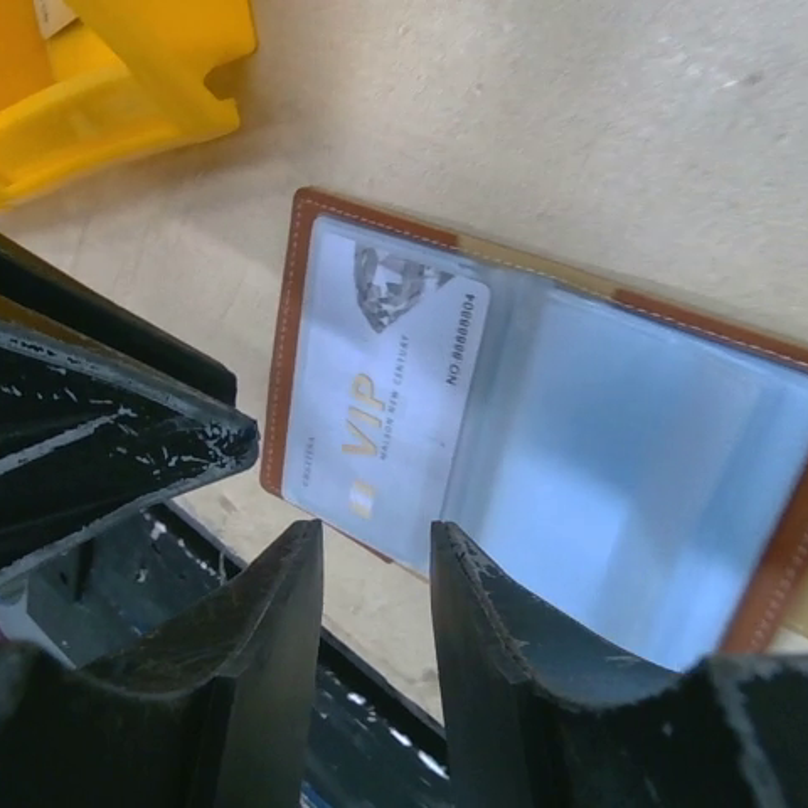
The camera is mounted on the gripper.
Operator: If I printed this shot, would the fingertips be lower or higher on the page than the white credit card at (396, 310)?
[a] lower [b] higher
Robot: a
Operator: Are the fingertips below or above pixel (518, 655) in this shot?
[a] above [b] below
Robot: a
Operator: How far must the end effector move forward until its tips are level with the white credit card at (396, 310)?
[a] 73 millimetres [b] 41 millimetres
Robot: a
